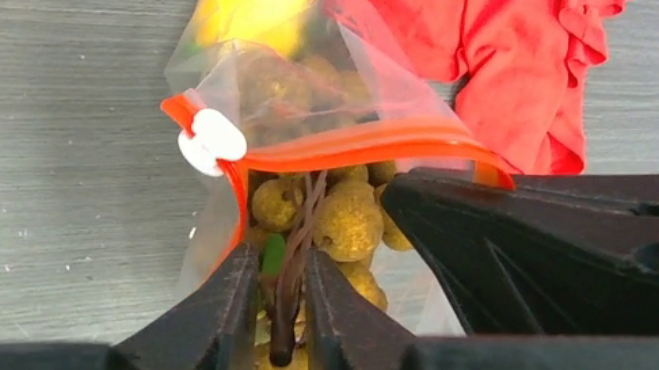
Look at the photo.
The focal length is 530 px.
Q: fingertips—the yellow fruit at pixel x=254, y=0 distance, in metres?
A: 0.179 m in a straight line.
